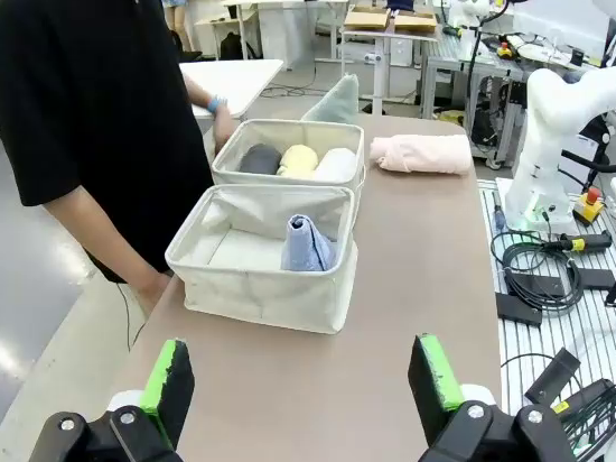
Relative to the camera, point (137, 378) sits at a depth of 57.7 centimeters.
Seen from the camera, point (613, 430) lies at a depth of 38.7 centimeters.
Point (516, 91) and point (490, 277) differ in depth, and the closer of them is point (490, 277).
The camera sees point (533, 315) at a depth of 78.4 centimeters.
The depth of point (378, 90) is 244.1 centimeters.
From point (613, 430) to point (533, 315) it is 41.3 centimeters.
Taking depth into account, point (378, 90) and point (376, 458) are 232.2 centimeters apart.
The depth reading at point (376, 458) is 47.9 centimeters.
